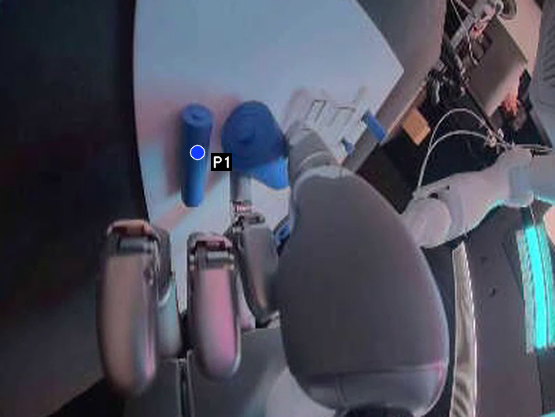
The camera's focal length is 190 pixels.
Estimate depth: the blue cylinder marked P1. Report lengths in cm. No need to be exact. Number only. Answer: 8
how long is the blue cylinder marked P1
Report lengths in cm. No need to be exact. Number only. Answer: 5
